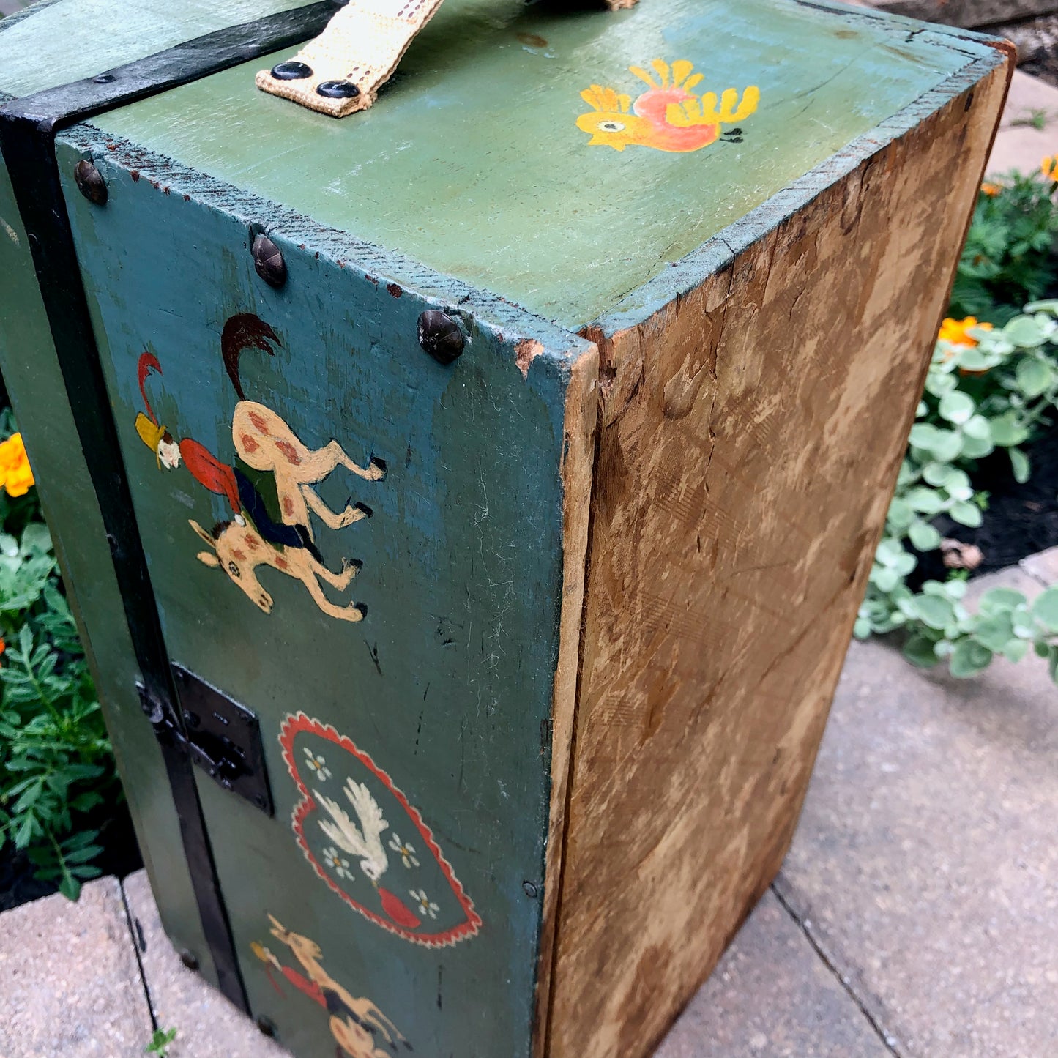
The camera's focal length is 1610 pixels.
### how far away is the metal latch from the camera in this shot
57.3 cm

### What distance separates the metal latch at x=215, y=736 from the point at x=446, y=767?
12.6 cm

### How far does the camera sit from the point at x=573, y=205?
44.1 cm

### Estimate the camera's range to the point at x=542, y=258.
42.0 cm

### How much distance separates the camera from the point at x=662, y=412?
42.1 cm

